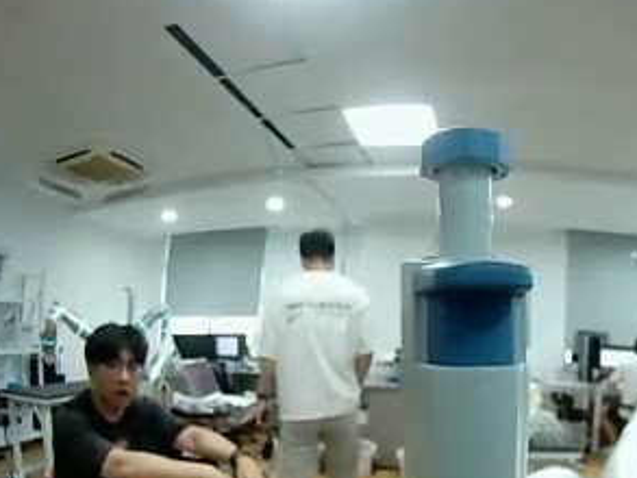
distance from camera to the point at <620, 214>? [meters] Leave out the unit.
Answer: 4.017
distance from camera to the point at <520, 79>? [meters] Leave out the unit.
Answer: 2.368
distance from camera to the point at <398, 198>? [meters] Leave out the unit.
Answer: 4.570
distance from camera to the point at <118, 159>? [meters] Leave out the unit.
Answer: 3.827
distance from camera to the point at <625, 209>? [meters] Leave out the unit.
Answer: 3.859
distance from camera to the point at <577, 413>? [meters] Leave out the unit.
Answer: 3.776
